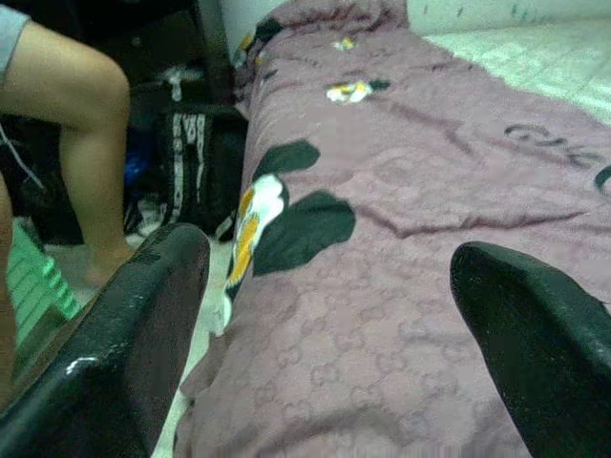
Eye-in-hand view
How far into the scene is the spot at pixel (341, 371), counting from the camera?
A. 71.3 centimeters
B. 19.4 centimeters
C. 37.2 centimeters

B. 19.4 centimeters

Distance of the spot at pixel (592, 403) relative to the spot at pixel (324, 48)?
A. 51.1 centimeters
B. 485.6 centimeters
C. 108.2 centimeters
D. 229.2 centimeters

C. 108.2 centimeters

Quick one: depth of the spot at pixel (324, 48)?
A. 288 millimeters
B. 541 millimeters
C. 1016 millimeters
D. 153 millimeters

C. 1016 millimeters

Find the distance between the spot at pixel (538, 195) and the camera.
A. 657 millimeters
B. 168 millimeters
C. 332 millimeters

C. 332 millimeters

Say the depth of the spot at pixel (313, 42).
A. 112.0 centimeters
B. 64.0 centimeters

A. 112.0 centimeters

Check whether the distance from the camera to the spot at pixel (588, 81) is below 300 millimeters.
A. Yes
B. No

B. No

